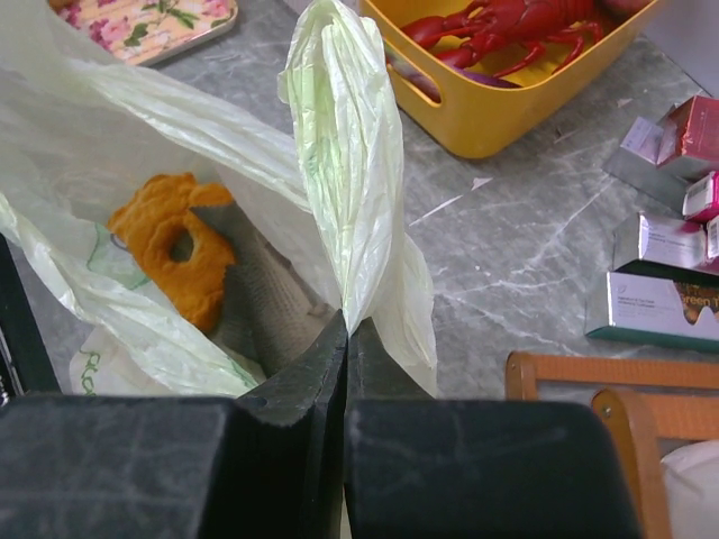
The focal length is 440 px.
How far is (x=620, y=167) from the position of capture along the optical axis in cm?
43.1

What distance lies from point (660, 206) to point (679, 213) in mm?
19

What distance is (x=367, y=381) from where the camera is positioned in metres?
0.086

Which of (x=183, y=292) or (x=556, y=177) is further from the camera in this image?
(x=556, y=177)

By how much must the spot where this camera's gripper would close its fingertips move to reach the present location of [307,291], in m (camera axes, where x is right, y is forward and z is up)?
(-0.044, 0.214, -0.001)

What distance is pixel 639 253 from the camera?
371 millimetres

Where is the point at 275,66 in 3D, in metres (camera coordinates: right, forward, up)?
(-0.102, 0.484, 0.221)

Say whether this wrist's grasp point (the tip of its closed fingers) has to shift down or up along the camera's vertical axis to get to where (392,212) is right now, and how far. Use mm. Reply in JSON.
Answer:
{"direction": "up", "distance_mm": 35}

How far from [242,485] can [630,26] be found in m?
0.462

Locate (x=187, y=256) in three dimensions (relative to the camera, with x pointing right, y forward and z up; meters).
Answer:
(-0.153, 0.373, 0.009)

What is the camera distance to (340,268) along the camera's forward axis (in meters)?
0.131

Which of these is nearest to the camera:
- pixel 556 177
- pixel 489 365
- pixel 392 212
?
pixel 392 212

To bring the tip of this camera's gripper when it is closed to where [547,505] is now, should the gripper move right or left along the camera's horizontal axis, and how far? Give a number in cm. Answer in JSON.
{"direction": "right", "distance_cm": 1.7}

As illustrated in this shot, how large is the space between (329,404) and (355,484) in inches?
1.82

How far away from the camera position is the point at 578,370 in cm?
34.9

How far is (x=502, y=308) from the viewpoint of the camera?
0.392 metres

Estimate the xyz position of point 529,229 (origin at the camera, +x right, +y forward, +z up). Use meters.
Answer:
(0.154, 0.420, 0.036)

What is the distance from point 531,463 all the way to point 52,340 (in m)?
0.450

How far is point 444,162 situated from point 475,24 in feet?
0.469

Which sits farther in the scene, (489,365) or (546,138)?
(546,138)

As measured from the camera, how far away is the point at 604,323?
1.162ft

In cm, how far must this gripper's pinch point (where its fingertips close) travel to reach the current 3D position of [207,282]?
24.0

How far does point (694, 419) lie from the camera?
0.208 metres

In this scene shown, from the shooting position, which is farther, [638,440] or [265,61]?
[265,61]

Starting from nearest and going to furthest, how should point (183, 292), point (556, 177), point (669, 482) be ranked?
point (669, 482)
point (183, 292)
point (556, 177)

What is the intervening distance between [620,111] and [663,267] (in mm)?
195

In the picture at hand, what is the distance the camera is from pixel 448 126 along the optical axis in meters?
0.402
